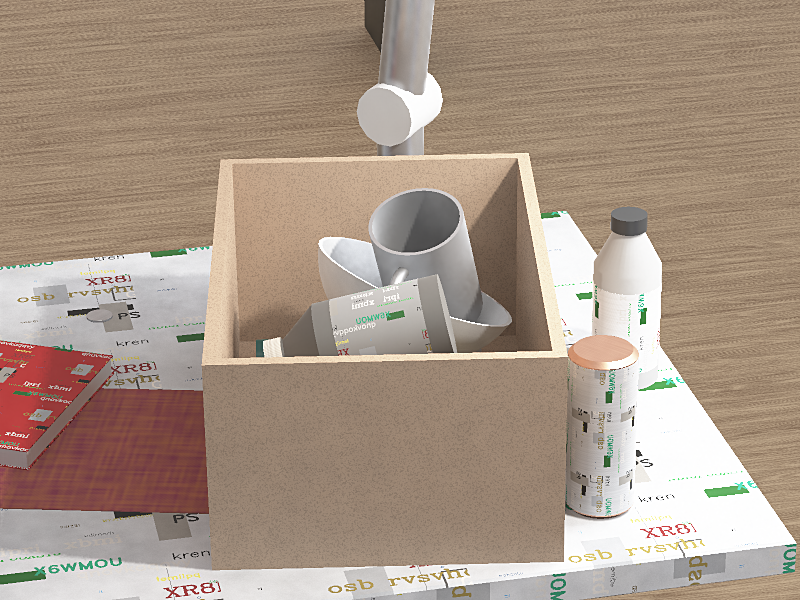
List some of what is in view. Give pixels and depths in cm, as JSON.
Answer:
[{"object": "bottle", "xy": [373, 324], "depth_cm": 188.7}, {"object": "can", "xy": [601, 426], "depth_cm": 190.3}]

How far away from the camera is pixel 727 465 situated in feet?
6.608

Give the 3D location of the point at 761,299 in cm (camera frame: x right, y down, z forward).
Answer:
(60.7, -0.1, 428.4)

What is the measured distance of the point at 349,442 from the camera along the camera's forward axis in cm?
183.8

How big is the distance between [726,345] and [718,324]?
7.7 cm

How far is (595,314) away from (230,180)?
1.058ft

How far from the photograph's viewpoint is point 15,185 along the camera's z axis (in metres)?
4.759

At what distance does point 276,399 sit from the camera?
1821mm

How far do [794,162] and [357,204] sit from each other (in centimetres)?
277.6

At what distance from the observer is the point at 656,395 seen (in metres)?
2.122

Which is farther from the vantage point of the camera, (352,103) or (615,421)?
(352,103)

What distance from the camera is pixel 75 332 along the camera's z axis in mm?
2240

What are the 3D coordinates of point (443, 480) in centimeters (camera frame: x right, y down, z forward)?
(3.2, 13.1, 185.4)

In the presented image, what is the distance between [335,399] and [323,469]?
5.8cm

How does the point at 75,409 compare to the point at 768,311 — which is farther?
the point at 768,311

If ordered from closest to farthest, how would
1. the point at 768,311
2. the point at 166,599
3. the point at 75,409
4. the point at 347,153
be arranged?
the point at 166,599, the point at 75,409, the point at 768,311, the point at 347,153

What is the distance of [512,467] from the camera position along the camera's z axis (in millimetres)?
1851

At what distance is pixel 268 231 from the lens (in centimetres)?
216.9
